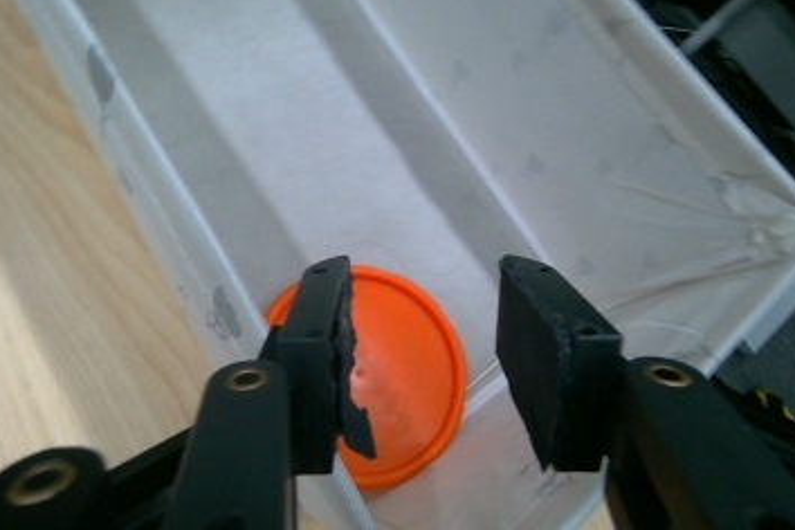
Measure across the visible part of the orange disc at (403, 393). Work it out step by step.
Physical size ≈ 13.3 cm
Opposite edges: (398, 483), (411, 283)
Apparent size = √((411 − 398)² + (483 − 283)²) = 200 px
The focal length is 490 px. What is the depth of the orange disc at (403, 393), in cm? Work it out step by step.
Depth = focal length × physical size ÷ apparent size = 490 × 13.3 ÷ 200 = 32.6 cm
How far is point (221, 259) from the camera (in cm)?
15.3
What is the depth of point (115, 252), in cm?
33.0
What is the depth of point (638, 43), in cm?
28.2
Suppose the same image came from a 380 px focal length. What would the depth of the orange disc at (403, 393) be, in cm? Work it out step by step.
Depth = focal length × physical size ÷ apparent size = 380 × 13.3 ÷ 200 = 25.3 cm
